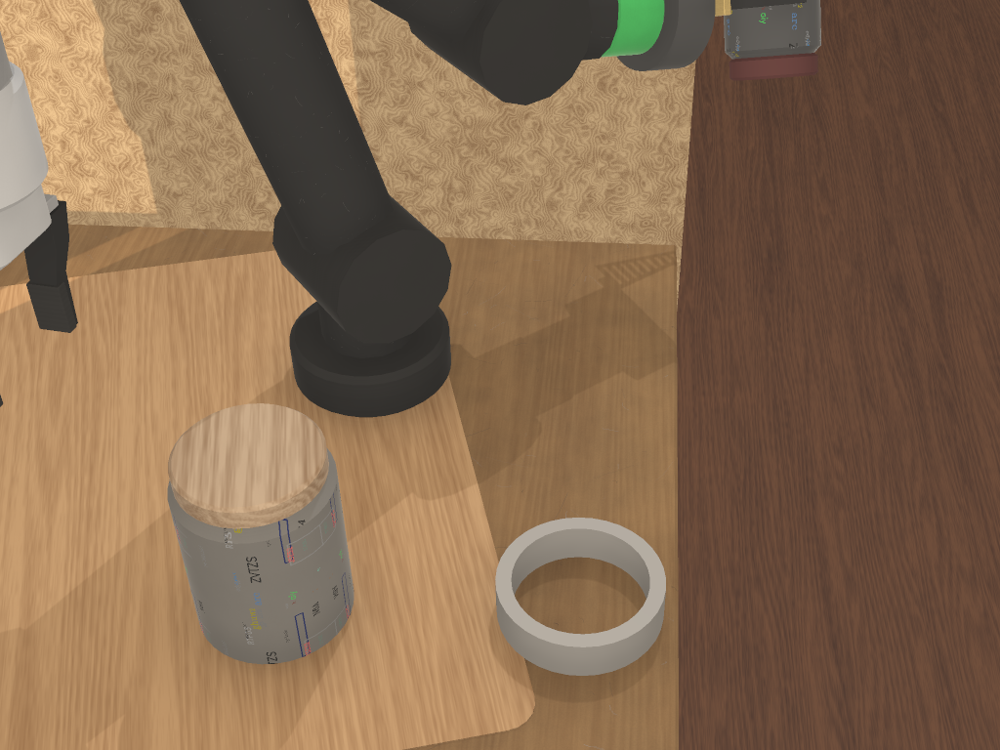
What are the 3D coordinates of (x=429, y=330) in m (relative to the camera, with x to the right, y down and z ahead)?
(-0.047, -0.029, 0.903)

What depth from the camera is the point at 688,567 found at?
168.5 centimetres

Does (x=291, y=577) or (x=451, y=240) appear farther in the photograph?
(x=451, y=240)

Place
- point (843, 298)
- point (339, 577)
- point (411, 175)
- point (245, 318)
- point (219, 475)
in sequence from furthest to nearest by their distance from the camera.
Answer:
1. point (843, 298)
2. point (411, 175)
3. point (245, 318)
4. point (339, 577)
5. point (219, 475)

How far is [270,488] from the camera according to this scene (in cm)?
67.2

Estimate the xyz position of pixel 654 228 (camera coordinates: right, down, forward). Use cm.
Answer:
(13.3, -12.6, 117.4)

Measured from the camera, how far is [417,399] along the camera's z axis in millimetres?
891

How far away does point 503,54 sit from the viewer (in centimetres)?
80.1

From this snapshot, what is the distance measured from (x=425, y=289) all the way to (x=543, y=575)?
19.6 cm

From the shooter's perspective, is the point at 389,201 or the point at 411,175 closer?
the point at 389,201

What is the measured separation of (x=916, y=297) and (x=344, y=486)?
57.42 inches

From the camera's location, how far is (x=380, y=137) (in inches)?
44.95

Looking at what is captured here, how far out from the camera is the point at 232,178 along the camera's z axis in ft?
3.879

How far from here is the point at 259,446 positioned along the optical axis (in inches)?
27.38

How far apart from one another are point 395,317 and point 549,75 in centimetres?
17.6

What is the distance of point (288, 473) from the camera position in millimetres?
680

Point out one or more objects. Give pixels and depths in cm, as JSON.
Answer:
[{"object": "jar", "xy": [773, 41], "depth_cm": 92.7}]

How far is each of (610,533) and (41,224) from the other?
1.150 feet
